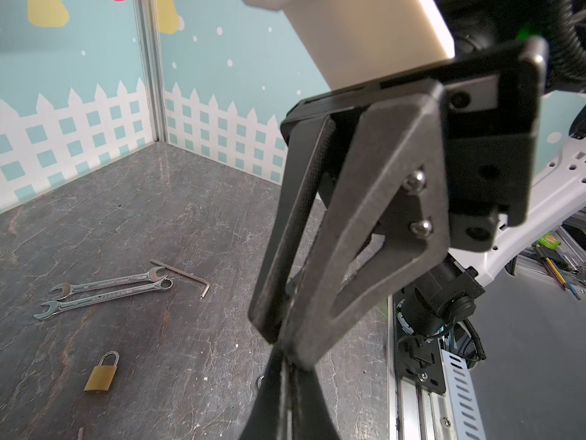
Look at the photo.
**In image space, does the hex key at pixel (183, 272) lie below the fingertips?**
No.

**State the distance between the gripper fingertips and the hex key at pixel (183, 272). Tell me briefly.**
Approximately 37.2 centimetres.

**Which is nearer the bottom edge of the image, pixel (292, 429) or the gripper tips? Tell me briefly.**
Pixel (292, 429) is closer to the bottom edge than the gripper tips.

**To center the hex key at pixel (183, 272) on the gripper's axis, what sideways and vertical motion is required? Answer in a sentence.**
The gripper should go 17.4 centimetres to the left and 18.5 centimetres down.

